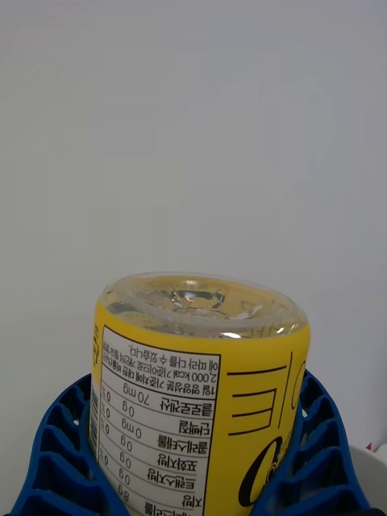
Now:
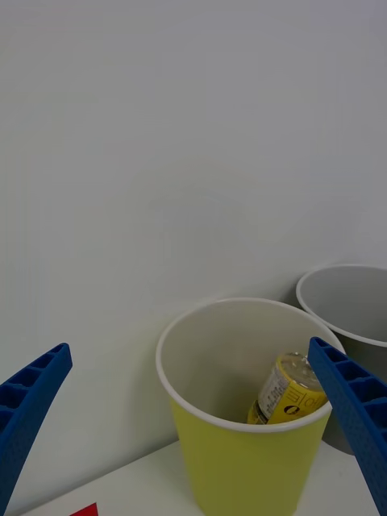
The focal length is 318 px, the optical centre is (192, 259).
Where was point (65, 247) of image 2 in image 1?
out of view
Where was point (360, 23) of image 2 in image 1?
[261, 144]
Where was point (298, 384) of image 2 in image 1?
out of view
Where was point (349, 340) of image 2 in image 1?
out of view
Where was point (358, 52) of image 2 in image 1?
[262, 173]
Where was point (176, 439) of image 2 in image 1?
out of view
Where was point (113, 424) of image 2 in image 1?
out of view
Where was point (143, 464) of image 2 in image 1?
out of view
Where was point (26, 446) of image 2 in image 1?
on the gripper
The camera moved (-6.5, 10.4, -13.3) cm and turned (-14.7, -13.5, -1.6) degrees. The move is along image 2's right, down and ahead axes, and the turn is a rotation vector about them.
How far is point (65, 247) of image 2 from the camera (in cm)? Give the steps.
Match in image 1: out of view, so can't triangulate
Depth ≈ 33.1 cm
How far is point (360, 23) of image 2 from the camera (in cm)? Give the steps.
Match in image 1: (261, 144)
Lens distortion: small
Without the rotation = (261, 144) rotated by (14.7, 13.5, 1.6) degrees = (369, 26)
Disparity in x = 369 - 360 = 9 px, too small to triangulate
Depth ≈ 41.1 cm
